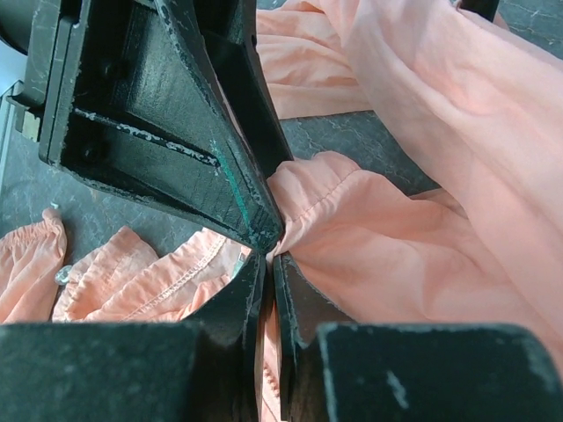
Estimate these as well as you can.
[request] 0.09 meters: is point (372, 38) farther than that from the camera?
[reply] yes
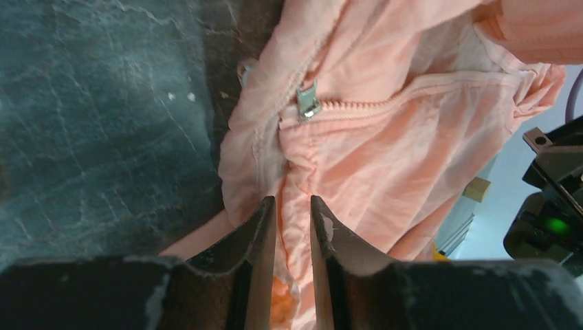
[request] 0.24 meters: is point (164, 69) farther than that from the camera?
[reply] no
